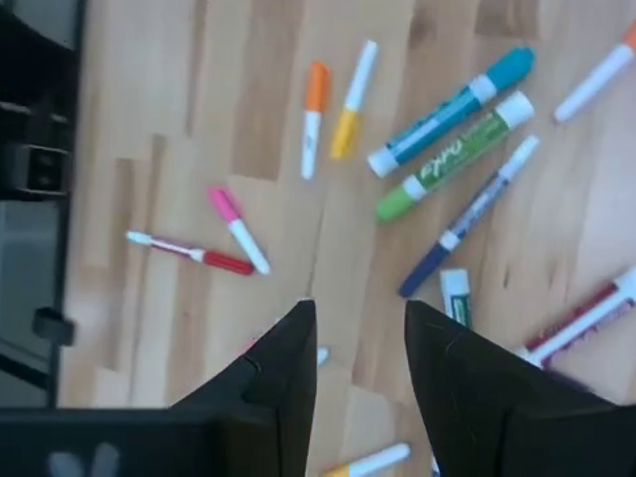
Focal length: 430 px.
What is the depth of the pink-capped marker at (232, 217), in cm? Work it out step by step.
Real span ≈ 8.6 cm
Endpoints: (214, 187), (267, 273)
Apparent span = √((267 - 214)² + (273 - 187)²) = 101 px
Depth = focal length · real span / apparent span = 430 · 8.6 / 101 = 36.6 cm
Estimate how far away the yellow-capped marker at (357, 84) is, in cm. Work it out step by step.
Real span ≈ 8.6 cm
Endpoints: (339, 158), (369, 40)
Apparent span = √((369 - 339)² + (158 - 40)²) = 122 px
Depth = focal length · real span / apparent span = 430 · 8.6 / 122 = 30.3 cm
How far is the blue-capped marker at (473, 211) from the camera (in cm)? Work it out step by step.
Real span ≈ 13.5 cm
Endpoints: (403, 295), (536, 137)
Apparent span = √((536 - 403)² + (295 - 137)²) = 207 px
Depth = focal length · real span / apparent span = 430 · 13.5 / 207 = 28.0 cm
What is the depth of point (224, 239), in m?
0.368
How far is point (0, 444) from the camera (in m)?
0.036
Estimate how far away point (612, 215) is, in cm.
26.1
